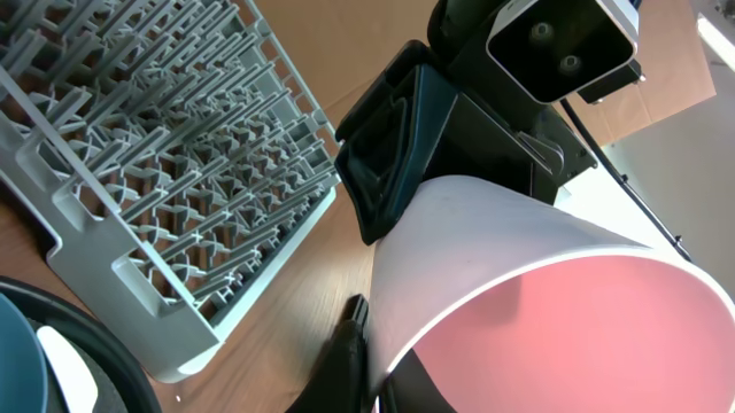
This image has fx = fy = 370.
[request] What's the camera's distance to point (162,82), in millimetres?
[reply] Roughly 492 millimetres.
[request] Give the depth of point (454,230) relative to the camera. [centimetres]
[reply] Roughly 8.6 centimetres.
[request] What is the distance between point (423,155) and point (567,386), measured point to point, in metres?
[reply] Roughly 0.085 metres.
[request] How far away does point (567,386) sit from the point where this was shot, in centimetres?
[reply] Roughly 10.7 centimetres.
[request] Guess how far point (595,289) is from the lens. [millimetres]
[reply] Roughly 101 millimetres.
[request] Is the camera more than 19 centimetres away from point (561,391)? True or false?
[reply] False.
